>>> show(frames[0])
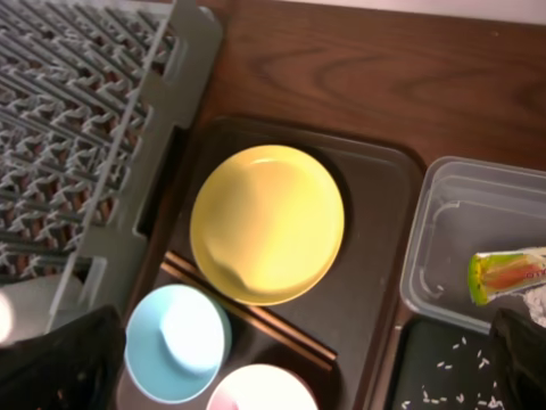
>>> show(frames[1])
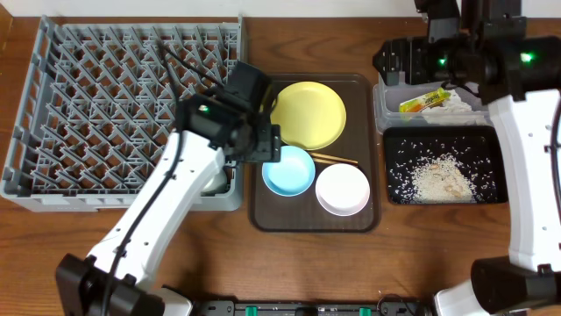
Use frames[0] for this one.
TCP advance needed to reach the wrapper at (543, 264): 21.6 cm.
